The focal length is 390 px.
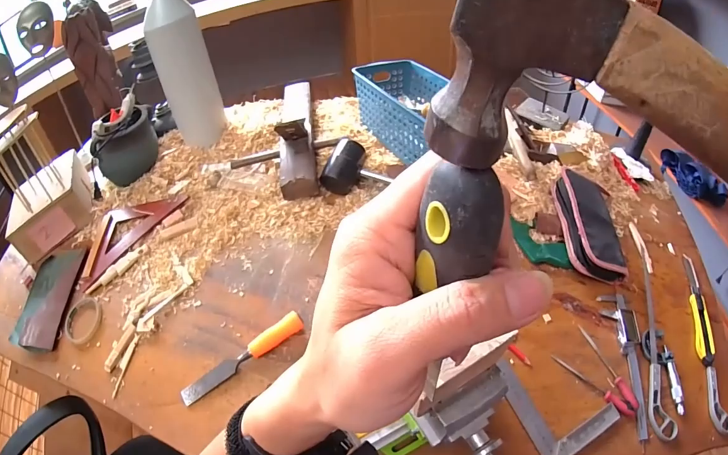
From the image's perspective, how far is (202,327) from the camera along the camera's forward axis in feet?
1.698

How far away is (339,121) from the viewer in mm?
771

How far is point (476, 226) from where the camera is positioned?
0.114 meters

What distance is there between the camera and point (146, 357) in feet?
1.585

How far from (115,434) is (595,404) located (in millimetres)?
857

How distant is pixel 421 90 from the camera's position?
2.533 ft

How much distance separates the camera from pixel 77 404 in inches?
19.60

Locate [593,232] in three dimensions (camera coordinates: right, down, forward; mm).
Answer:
(350, -3, 519)

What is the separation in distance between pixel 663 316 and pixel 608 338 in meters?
0.149

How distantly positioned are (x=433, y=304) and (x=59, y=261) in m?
0.826

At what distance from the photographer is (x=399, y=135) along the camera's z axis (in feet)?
2.152

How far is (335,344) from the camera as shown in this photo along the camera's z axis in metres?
0.133

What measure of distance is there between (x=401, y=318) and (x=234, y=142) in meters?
0.769

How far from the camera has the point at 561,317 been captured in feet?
1.638

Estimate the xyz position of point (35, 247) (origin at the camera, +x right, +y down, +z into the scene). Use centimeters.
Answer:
(-71.6, 0.7, 61.6)

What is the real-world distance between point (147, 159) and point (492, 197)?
82.3 cm

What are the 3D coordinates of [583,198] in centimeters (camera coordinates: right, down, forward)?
(36.0, -5.9, 56.7)
